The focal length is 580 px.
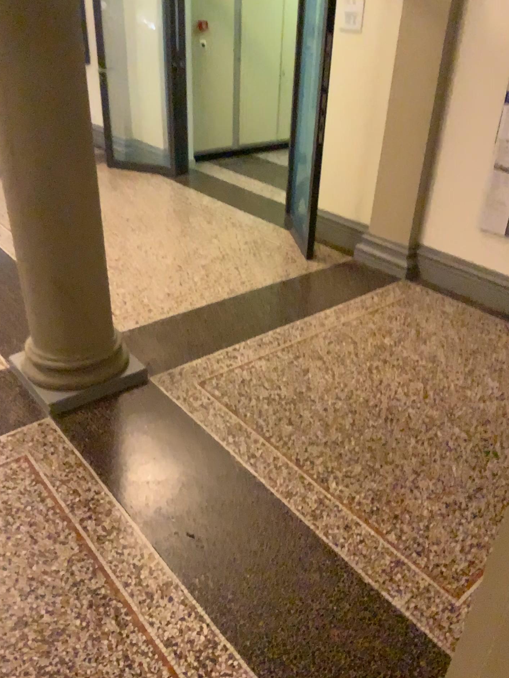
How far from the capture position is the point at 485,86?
3501 millimetres

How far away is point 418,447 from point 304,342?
103 cm

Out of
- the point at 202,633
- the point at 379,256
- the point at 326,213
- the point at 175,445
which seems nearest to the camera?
the point at 202,633

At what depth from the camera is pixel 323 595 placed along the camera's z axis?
1.97m

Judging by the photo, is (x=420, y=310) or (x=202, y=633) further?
(x=420, y=310)

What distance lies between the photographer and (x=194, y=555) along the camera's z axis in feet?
6.87

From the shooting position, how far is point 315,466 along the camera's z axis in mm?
2506

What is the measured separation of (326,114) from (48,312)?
2943 mm

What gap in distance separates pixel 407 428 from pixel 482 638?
180 cm

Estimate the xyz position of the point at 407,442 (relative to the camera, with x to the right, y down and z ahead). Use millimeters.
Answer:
(700, 474, 2655)

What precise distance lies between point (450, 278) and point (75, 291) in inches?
104

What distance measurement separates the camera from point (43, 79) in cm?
218

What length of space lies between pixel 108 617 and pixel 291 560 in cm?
65

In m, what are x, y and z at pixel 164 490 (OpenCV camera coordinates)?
(-0.37, 0.62, 2.36)

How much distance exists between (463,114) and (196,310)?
213 centimetres

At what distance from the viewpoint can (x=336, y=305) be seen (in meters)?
3.88

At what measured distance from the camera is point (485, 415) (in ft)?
9.30

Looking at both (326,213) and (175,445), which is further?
(326,213)

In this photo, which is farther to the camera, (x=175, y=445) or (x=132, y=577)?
(x=175, y=445)

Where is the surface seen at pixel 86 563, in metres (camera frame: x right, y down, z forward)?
(-0.59, 0.79, 2.05)

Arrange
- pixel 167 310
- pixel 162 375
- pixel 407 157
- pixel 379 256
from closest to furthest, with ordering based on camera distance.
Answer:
pixel 162 375 < pixel 167 310 < pixel 407 157 < pixel 379 256

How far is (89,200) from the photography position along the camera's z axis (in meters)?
2.55

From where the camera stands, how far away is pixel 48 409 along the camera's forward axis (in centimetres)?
276
